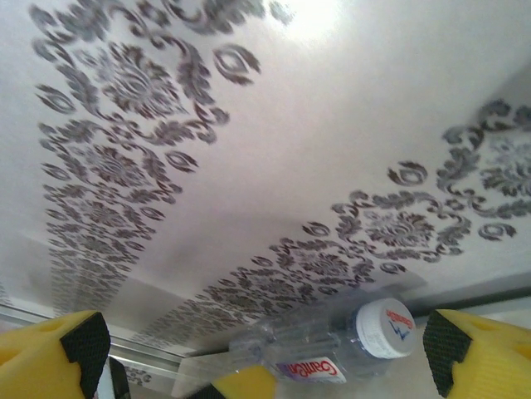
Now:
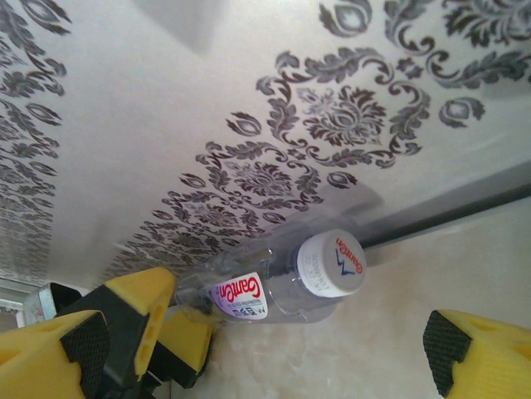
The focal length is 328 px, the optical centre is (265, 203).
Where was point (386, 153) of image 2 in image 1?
[432, 253]
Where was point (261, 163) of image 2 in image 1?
[325, 253]
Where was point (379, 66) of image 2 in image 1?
[431, 202]
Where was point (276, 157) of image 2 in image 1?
[338, 250]
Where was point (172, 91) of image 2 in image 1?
[263, 207]
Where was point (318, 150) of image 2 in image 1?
[375, 248]
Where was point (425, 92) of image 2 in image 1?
[466, 218]
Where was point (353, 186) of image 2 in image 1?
[402, 273]
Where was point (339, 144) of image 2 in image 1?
[393, 245]
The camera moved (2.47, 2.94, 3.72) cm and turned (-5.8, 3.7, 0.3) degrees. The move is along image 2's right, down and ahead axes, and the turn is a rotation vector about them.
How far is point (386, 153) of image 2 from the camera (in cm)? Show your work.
Same point in image 1: (432, 253)
Lens distortion: small
Without the rotation = (432, 253) rotated by (5.8, -3.7, -0.3) degrees = (405, 218)
Disparity in y = 218 - 153 = 65 px
Pixels from centre = 218 - 203 = 15 px
Depth = (focal length · move down - pixels from centre · move ahead) / disparity = (328 · 2.94 - 15 · 3.72) / 65 = (964.32 - 55.8) / 65 = 908.52 / 65 = 14.0 cm
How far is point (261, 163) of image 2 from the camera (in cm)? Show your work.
Same point in image 1: (325, 253)
Lens distortion: small
Without the rotation = (325, 253) rotated by (5.8, -3.7, -0.3) degrees = (303, 219)
Disparity in y = 219 - 163 = 56 px
Pixels from centre = 219 - 203 = 16 px
Depth = (focal length · move down - pixels from centre · move ahead) / disparity = (328 · 2.94 - 16 · 3.72) / 56 = (964.32 - 59.52) / 56 = 904.8 / 56 = 16.2 cm
